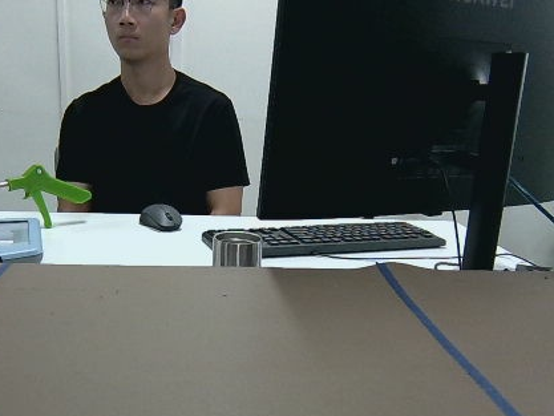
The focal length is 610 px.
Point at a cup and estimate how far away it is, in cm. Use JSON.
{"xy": [234, 247], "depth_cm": 69.4}
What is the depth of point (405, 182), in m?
0.790
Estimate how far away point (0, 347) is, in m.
0.458
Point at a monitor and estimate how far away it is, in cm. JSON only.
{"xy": [383, 59], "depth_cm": 70.6}
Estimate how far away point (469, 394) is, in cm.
41.9
